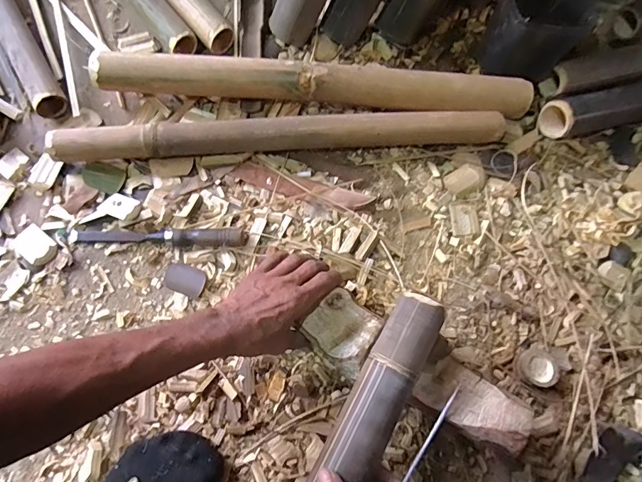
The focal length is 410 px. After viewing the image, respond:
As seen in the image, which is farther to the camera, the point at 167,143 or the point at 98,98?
the point at 98,98

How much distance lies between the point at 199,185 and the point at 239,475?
38.7 cm

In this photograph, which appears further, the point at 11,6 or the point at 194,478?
the point at 11,6

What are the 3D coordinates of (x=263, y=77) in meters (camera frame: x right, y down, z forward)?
(-0.085, -0.239, 0.590)

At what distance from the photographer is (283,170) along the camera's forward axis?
610mm

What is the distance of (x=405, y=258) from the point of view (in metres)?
0.601

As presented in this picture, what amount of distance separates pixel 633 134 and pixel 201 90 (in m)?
0.674

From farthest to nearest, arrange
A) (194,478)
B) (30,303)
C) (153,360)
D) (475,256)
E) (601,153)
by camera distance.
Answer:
1. (601,153)
2. (475,256)
3. (30,303)
4. (194,478)
5. (153,360)

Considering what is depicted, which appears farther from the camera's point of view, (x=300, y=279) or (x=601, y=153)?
(x=601, y=153)

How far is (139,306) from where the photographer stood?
528 millimetres

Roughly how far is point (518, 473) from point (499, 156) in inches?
16.98

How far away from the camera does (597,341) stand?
576mm

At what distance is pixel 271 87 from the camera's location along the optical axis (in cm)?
59.9

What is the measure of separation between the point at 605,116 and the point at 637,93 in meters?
0.062

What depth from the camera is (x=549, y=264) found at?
23.89 inches

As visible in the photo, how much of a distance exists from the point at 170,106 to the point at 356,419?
0.522 metres

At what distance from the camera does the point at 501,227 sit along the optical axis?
2.043 feet

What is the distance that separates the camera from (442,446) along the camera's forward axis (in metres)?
0.524

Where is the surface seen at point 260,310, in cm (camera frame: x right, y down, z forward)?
(-6.8, 7.6, 44.4)

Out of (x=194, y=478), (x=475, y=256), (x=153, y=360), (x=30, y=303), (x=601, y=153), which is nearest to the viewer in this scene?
(x=153, y=360)

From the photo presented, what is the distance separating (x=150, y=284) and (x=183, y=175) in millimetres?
168

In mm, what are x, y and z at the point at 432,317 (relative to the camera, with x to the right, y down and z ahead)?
(124, 86, 476)

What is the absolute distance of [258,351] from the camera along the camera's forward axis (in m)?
0.443
